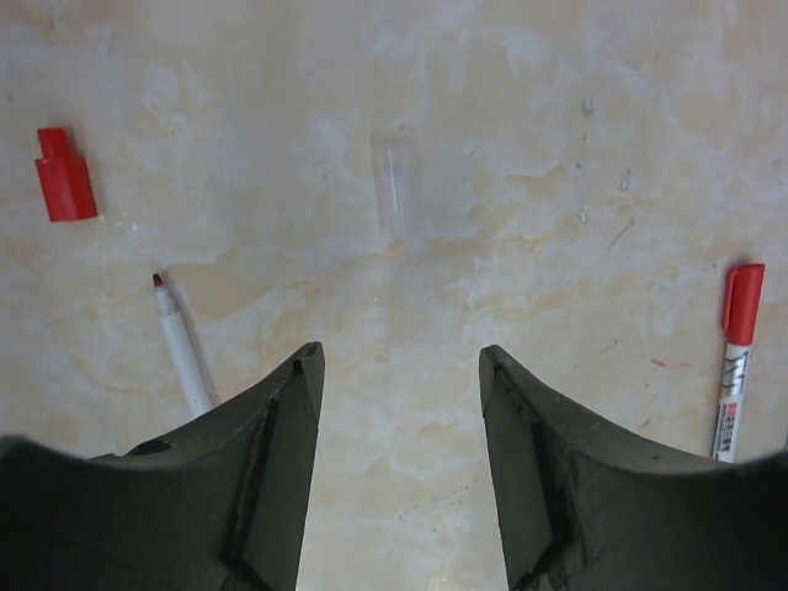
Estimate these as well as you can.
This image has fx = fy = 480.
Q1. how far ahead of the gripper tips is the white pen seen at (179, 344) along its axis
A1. For the fingertips to be even with the white pen seen at (179, 344), the arm must advance 3.4 centimetres.

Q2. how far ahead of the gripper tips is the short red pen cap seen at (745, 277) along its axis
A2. For the fingertips to be even with the short red pen cap seen at (745, 277), the arm must advance 7.7 centimetres.

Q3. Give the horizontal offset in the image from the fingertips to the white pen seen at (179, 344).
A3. The side offset from the fingertips to the white pen seen at (179, 344) works out to 9.6 centimetres left.

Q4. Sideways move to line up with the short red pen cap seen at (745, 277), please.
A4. Measured sideways from the fingers, the position of the short red pen cap seen at (745, 277) is 16.7 centimetres right.

